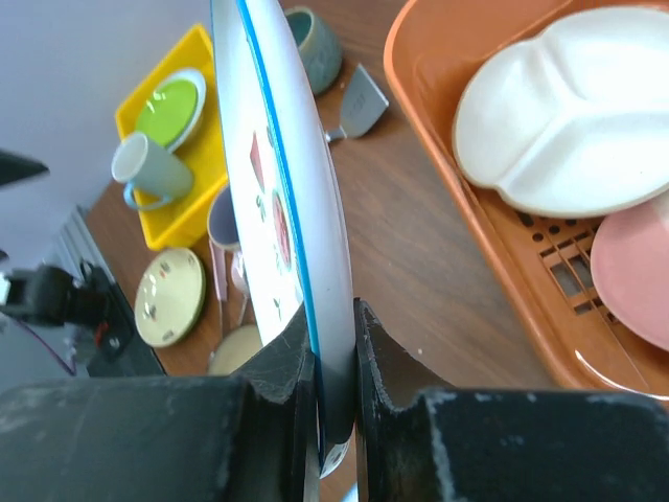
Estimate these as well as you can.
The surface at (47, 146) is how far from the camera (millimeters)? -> 771
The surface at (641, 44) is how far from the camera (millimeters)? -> 354
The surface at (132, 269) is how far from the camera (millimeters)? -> 723
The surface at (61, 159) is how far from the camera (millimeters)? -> 798
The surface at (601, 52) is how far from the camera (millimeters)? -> 370
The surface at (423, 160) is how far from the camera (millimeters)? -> 495
